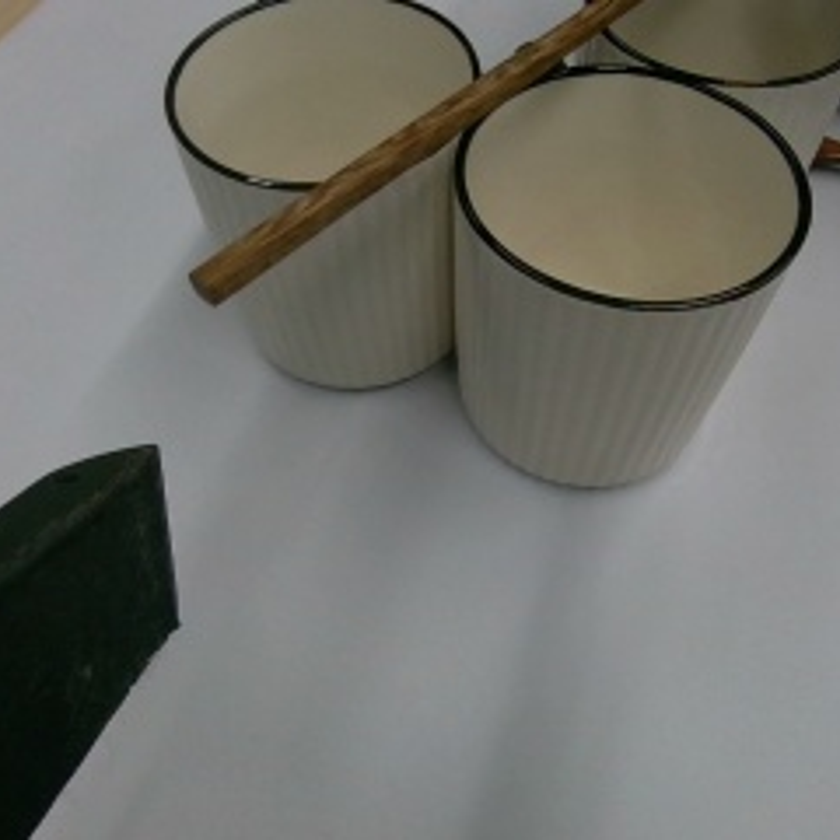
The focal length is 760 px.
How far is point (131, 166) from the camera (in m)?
0.33
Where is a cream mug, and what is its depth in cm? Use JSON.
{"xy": [635, 201], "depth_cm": 24.2}
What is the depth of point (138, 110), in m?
0.35
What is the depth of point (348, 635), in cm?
22.4
